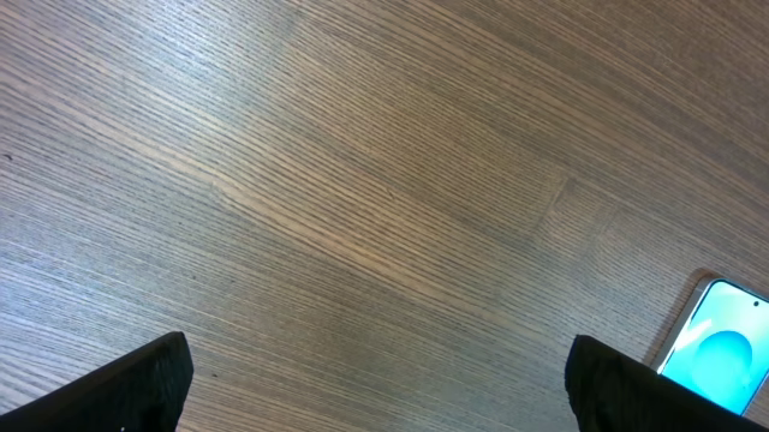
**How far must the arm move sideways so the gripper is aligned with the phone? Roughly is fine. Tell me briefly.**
Around 20 cm to the right.

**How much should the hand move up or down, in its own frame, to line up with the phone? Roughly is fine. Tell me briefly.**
11 cm down relative to the gripper axis.

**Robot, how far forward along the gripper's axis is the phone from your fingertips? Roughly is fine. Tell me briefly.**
Around 11 cm forward.

